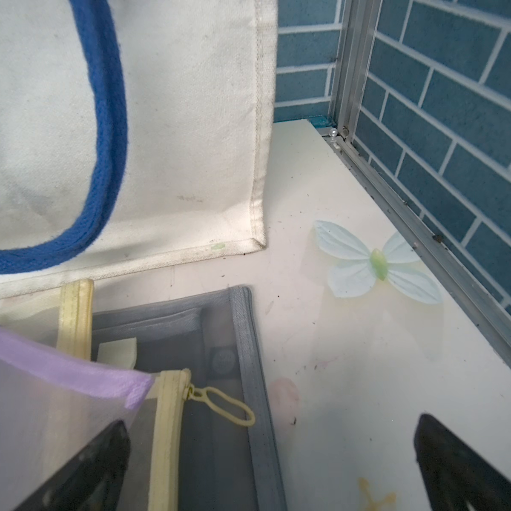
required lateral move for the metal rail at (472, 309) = right
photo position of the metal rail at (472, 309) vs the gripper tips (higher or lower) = higher
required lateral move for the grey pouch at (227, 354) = left
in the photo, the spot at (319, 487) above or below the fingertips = below
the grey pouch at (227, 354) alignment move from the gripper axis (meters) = left by 0.02, down by 0.05
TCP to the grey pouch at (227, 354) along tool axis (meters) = 0.08
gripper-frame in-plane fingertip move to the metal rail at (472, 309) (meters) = right by 0.17, down by 0.05
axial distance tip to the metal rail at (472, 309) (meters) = 0.13
